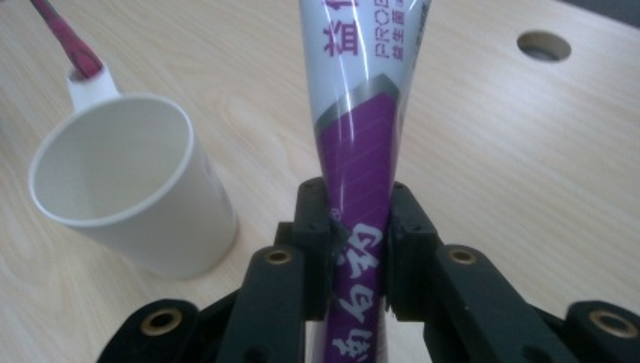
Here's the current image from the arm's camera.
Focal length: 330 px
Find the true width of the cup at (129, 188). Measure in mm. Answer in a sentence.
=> A grasp on the cup at (129, 188) requires a jaw opening of about 76 millimetres.
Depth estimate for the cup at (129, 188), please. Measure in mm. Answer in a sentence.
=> The image puts the cup at (129, 188) at a depth of 210 millimetres.
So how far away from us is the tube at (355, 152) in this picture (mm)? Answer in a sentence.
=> The camera sees the tube at (355, 152) at a depth of 78 millimetres.
